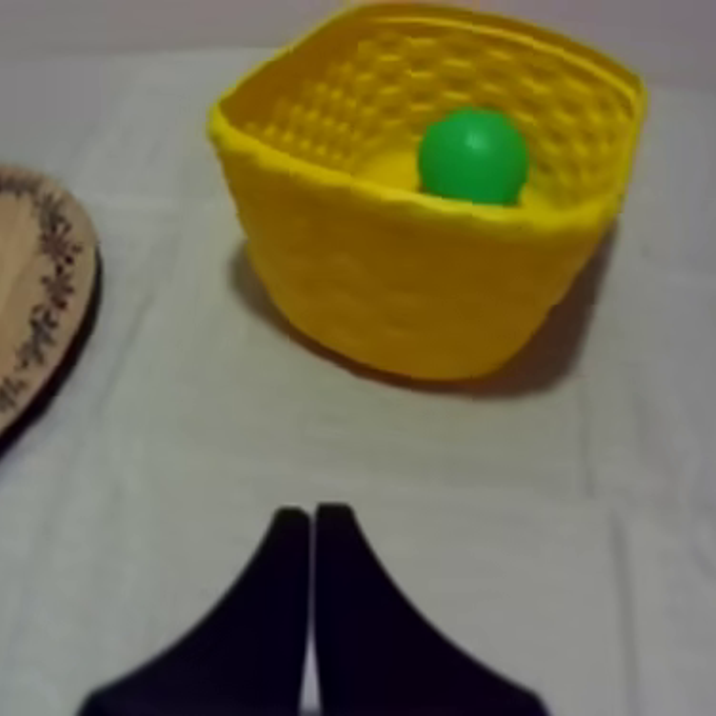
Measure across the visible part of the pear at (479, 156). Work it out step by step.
Physical size: about 5.8 cm
Edges: (417, 156), (526, 156)
Size in the image = 526 - 417 = 109 px
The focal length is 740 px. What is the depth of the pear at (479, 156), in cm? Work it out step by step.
Distance from the camera = focal length * physical size / size in the image = 740 * 5.8 / 109 = 39.4 cm
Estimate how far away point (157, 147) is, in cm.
48.0
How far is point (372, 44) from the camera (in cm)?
41.5
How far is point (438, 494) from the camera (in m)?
0.301
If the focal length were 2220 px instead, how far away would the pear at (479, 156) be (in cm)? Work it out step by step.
Distance from the camera = focal length * physical size / size in the image = 2220 * 5.8 / 109 = 118.1 cm
